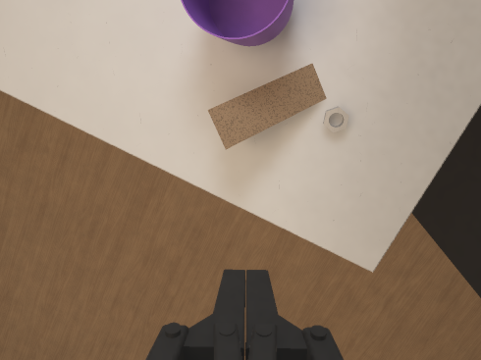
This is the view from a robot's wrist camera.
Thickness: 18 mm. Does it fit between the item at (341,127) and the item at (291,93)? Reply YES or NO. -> NO.
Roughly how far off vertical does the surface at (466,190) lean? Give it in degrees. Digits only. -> 0
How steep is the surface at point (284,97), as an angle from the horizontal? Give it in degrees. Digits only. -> 37
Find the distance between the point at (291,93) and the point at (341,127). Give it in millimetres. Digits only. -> 70
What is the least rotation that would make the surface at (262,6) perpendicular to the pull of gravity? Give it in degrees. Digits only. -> 0
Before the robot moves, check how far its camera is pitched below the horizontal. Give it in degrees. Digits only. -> 73
